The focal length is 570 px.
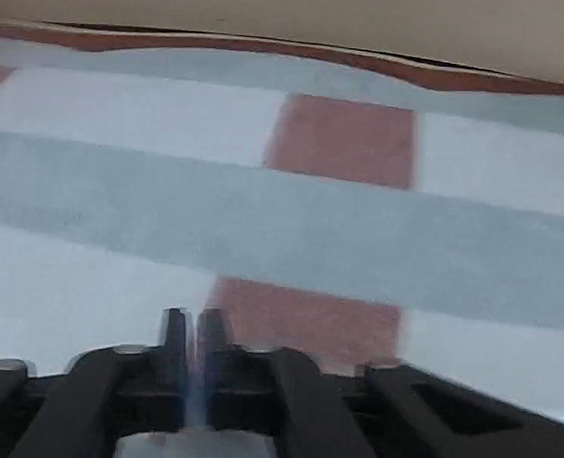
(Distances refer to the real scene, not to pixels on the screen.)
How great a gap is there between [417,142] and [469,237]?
6.2 cm

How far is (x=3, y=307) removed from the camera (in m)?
0.194

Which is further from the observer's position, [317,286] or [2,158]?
[2,158]

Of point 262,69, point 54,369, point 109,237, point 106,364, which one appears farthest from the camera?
point 262,69

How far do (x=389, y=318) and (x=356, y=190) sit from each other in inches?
2.55

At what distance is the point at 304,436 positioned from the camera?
0.075 metres

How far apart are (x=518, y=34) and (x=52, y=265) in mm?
270

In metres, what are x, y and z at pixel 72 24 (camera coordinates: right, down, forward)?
(-0.143, -0.143, 0.357)

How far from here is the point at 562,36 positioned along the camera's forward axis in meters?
0.284

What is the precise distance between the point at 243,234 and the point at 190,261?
0.94 inches

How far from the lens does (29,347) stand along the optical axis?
183 millimetres

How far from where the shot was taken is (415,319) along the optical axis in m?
0.196

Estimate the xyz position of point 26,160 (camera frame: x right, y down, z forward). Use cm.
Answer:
(-12.2, -3.3, 25.2)

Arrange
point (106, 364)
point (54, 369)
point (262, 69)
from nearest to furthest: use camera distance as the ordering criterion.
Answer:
point (106, 364)
point (54, 369)
point (262, 69)

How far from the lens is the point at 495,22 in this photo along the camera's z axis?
290mm

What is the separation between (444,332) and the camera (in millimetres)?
192

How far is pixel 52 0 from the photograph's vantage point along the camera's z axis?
34.8 centimetres

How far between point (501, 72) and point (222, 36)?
0.171m

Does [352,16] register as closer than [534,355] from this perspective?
No

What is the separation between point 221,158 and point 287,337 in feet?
0.322

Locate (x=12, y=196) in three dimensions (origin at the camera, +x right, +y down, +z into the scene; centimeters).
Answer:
(-12.1, -1.4, 23.5)

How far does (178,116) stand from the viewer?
0.276 metres

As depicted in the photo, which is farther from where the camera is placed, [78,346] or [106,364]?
[78,346]
